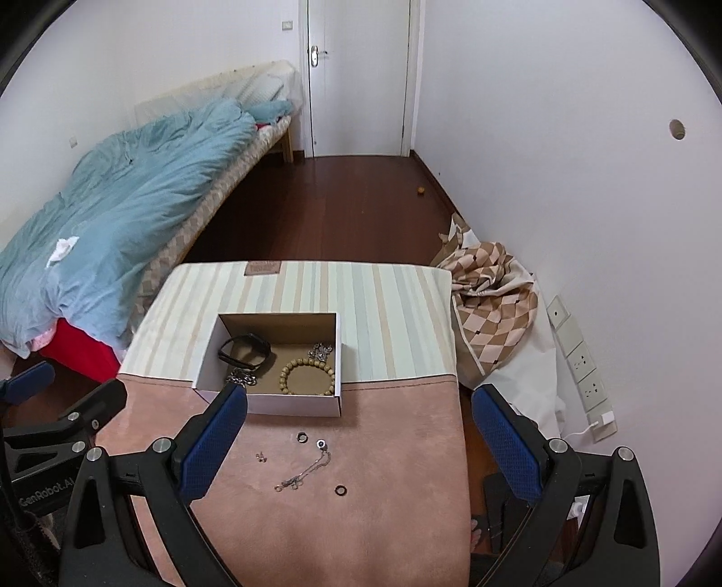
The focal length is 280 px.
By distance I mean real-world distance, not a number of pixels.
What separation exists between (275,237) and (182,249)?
2.423 ft

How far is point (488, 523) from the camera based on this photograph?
0.525 m

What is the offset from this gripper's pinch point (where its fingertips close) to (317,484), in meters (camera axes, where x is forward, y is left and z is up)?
(0.150, 0.051, -0.174)

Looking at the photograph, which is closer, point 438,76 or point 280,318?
point 280,318

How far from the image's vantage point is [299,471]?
0.947 ft

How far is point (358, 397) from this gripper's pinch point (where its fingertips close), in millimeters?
244

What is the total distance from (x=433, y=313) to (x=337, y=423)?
240mm

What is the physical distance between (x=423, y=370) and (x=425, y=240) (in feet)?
3.608

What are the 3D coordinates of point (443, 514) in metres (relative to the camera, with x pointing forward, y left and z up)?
(0.250, -0.100, -0.246)

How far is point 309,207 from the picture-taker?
1563 millimetres

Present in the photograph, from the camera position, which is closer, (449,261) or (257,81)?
(449,261)

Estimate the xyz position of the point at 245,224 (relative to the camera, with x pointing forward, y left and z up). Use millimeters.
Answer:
(1449, 648, 472)

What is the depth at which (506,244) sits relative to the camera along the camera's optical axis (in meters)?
0.969

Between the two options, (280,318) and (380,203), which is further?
(380,203)

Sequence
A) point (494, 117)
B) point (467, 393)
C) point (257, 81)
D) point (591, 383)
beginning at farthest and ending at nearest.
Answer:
1. point (257, 81)
2. point (494, 117)
3. point (467, 393)
4. point (591, 383)

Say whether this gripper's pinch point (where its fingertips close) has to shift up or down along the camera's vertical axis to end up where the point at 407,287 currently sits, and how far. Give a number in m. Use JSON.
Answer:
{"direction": "up", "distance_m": 0.071}

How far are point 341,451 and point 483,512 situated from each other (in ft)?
1.927

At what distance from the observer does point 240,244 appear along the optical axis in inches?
51.81

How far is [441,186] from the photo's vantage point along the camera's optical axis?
5.388 ft

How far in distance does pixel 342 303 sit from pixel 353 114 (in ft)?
7.095

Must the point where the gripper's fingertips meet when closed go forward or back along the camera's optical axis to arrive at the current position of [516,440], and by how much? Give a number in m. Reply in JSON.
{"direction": "back", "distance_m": 0.059}

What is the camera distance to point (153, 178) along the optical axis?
2.008ft

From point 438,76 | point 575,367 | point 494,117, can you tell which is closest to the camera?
point 575,367

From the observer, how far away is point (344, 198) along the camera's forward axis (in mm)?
1633

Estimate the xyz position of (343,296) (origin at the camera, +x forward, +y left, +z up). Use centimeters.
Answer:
(47.8, 2.7, 1.7)

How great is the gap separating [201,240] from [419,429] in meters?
1.499

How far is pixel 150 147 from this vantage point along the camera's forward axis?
3.955ft
